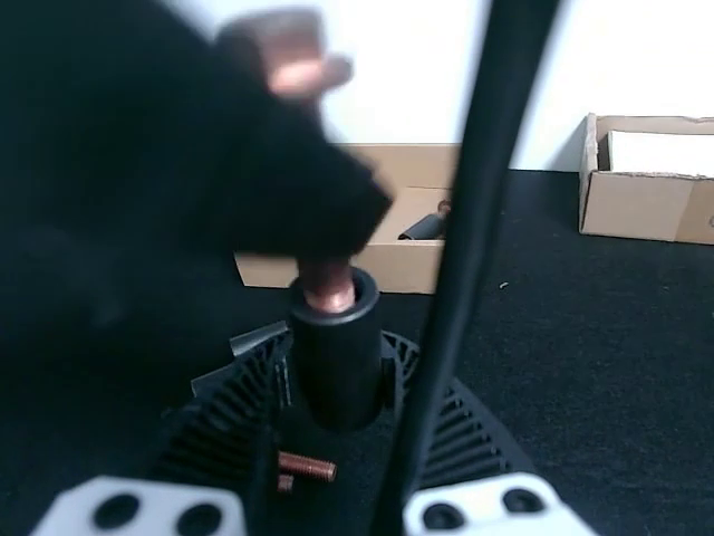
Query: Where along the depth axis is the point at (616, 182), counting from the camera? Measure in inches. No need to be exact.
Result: 12 inches
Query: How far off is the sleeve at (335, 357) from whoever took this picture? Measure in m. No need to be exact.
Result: 0.11 meters
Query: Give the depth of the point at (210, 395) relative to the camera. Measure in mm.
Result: 97 millimeters
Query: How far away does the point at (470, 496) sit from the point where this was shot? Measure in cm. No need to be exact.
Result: 8 centimeters
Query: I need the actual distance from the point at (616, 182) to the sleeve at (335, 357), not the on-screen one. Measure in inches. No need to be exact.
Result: 11 inches
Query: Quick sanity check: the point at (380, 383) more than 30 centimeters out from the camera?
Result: no
